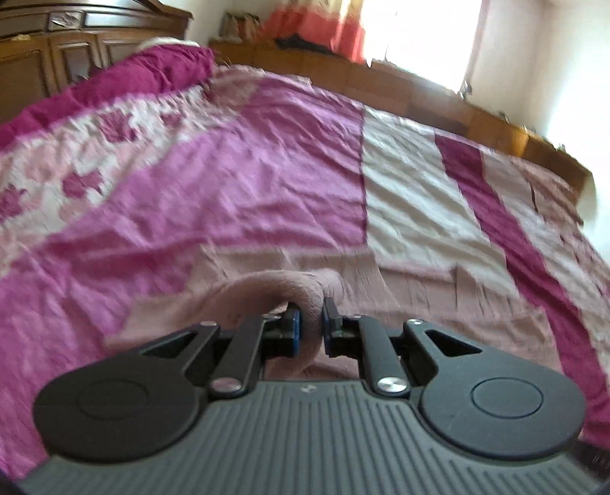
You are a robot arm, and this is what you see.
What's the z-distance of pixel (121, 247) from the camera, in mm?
About 285 millimeters
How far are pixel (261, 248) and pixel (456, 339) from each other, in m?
About 0.288 meters
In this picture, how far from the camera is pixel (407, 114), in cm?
About 205.0 centimeters
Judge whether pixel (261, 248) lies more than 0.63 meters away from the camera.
Nope
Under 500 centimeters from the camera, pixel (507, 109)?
Yep
